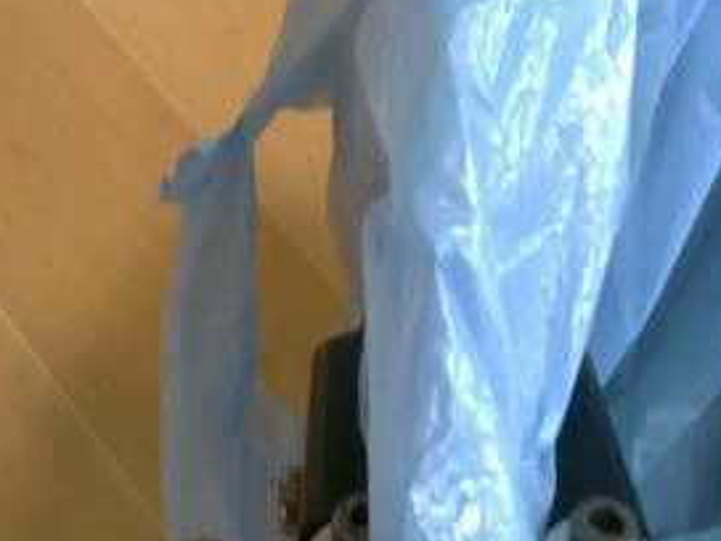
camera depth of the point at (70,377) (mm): 437
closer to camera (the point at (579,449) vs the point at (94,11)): point at (579,449)
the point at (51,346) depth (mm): 443
